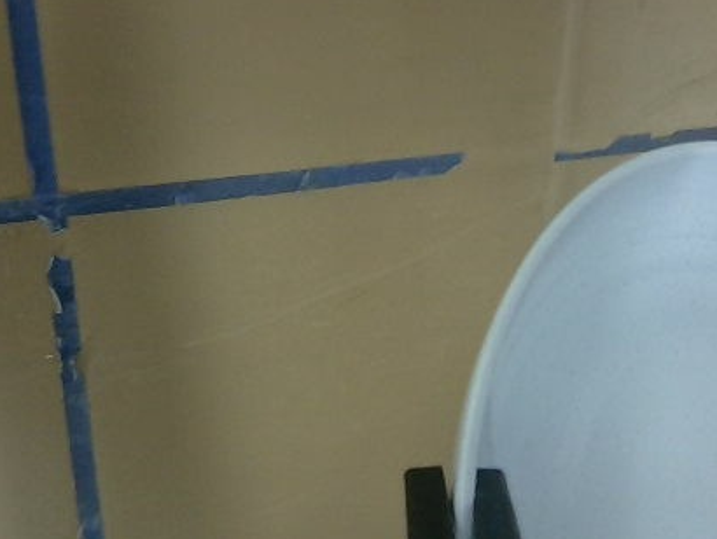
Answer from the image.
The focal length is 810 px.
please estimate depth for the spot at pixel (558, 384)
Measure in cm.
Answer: 19.7 cm
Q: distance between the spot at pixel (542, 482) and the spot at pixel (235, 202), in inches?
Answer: 7.8 in
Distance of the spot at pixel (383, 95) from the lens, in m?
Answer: 0.358 m
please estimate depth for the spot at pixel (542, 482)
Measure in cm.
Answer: 20.3 cm
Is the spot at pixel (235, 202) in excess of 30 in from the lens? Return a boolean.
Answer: False
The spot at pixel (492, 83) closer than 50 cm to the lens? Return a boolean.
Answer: True
